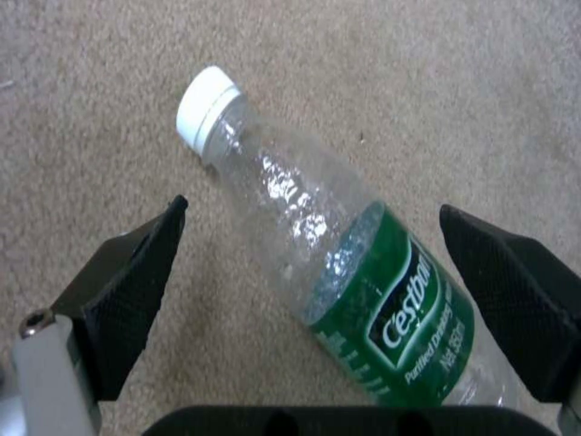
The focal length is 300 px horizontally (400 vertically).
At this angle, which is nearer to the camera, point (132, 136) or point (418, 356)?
point (418, 356)

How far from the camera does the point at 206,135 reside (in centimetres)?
13.1

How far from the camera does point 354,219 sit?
12.3cm

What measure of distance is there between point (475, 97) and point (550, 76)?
11.2 centimetres

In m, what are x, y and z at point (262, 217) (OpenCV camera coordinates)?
(-0.012, 0.000, 0.128)

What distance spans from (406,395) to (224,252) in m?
0.099

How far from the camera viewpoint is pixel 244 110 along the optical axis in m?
0.136

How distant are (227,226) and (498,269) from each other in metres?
0.121

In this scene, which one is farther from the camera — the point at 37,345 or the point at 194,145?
the point at 194,145

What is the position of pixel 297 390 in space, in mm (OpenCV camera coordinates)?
(3, 69, 158)

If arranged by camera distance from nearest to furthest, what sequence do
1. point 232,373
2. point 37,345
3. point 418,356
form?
point 37,345
point 418,356
point 232,373

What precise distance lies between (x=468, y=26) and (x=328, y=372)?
0.833 feet

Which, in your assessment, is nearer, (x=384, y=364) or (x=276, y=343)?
(x=384, y=364)

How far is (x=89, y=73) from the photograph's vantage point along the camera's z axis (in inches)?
5.80

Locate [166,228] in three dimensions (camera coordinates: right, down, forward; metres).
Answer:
(-0.044, 0.003, 0.104)

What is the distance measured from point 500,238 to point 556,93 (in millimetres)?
298

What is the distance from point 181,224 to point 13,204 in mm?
77

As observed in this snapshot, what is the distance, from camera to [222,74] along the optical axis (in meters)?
0.136

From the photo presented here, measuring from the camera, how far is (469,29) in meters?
0.263

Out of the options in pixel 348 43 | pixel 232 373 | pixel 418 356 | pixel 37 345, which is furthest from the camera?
pixel 348 43

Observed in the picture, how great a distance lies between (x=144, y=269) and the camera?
0.295 feet

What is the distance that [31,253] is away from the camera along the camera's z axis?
12.7 centimetres

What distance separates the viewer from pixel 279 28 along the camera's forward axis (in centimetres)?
19.3
